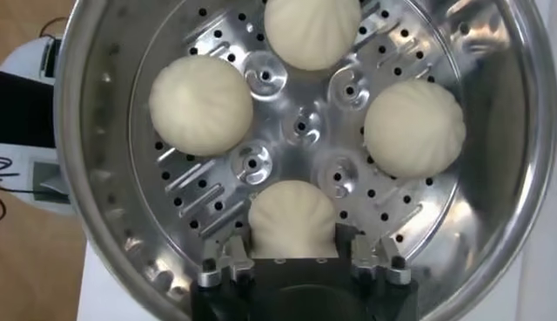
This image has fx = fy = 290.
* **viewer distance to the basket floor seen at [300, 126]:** 23.7 centimetres
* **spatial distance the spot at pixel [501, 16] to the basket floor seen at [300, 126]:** 15.0 centimetres
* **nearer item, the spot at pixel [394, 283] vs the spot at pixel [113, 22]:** the spot at pixel [394, 283]
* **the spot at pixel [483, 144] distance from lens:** 20.3 centimetres
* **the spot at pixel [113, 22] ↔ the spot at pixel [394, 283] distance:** 23.1 centimetres
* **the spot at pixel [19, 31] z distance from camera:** 109.3 centimetres
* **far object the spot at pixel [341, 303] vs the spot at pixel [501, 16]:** the spot at pixel [501, 16]
